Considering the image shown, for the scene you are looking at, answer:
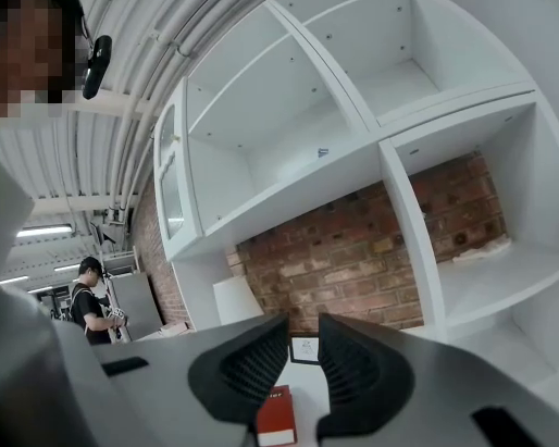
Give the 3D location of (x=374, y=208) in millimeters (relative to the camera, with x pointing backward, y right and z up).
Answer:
(-436, 279, 48)

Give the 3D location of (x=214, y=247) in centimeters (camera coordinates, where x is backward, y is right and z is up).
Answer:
(-59.8, -24.1, -8.6)

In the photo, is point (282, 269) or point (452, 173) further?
point (282, 269)

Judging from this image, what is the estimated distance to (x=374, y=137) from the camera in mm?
173

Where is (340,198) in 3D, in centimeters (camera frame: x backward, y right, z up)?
(-49.6, 19.3, 8.1)

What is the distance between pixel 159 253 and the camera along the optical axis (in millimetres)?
1694

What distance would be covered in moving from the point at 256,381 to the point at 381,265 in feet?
1.60

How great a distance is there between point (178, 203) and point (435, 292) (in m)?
0.60

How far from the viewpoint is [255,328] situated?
7.9 cm

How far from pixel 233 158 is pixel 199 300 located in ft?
1.79

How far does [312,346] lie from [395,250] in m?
0.42

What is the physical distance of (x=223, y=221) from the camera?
1.155ft

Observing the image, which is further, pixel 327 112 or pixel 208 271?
pixel 208 271

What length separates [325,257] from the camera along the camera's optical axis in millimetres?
539

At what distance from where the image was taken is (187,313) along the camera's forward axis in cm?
140.2

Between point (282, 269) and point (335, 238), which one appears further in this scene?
point (282, 269)

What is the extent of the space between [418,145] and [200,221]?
461mm

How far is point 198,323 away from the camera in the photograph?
534mm

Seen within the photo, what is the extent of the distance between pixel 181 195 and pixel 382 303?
0.69 meters

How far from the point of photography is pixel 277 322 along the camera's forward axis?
0.09 metres

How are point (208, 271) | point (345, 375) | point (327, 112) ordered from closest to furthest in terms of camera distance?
point (345, 375) → point (327, 112) → point (208, 271)

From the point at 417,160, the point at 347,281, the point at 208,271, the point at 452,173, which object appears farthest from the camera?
the point at 208,271

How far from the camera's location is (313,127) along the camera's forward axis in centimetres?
47.1
